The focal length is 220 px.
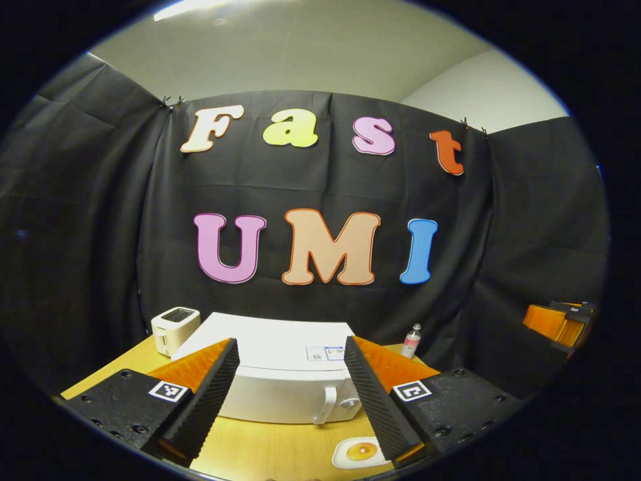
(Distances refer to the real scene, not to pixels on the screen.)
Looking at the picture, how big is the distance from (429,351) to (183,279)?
3.787ft

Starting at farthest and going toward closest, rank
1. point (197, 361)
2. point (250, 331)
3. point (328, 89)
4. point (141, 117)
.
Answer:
point (328, 89) → point (141, 117) → point (250, 331) → point (197, 361)

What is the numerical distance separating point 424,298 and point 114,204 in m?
1.33

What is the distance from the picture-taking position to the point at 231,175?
0.75 metres

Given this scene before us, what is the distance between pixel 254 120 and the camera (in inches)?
30.33

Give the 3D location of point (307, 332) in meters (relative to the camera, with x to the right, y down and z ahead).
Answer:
(-0.026, 0.253, 0.473)

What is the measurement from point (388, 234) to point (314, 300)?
0.38m

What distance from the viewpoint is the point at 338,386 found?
296 millimetres

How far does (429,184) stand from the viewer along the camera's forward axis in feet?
2.60

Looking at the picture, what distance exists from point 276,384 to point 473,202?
3.463 ft

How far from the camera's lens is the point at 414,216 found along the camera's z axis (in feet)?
2.54

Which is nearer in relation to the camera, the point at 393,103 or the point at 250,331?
the point at 250,331

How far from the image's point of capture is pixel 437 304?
0.77 m

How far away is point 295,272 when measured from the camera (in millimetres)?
738

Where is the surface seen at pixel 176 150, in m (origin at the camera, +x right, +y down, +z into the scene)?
(-0.645, -0.484, 0.737)

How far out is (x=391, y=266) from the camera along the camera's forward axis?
76.1 cm

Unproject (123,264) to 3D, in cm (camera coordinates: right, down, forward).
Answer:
(-81.7, 11.4, 60.5)

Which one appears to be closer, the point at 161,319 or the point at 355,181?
the point at 161,319

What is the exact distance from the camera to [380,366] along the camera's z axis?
10.0 cm

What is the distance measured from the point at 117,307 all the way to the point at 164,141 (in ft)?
3.02

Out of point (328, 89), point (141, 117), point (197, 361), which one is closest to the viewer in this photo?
point (197, 361)

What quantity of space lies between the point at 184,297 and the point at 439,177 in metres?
1.23

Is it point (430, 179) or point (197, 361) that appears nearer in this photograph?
point (197, 361)
